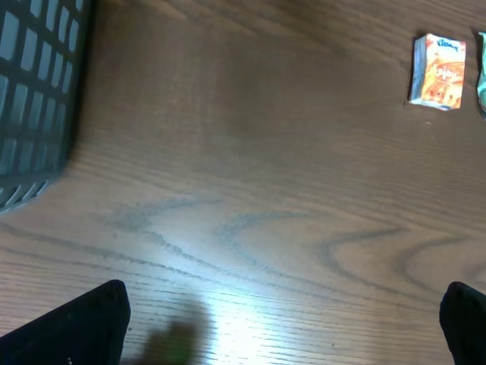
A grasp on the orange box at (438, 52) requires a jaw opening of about 5.1 centimetres.
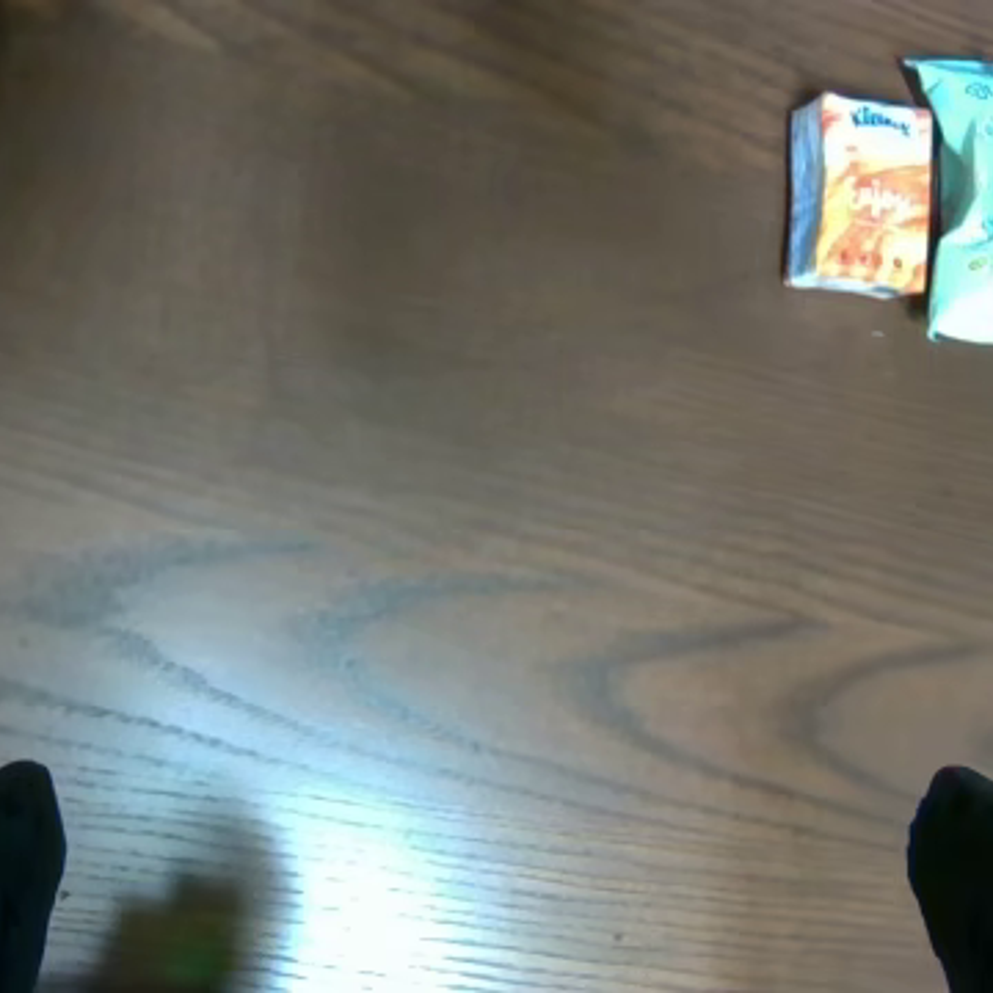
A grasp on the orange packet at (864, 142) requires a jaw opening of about 5.4 centimetres.
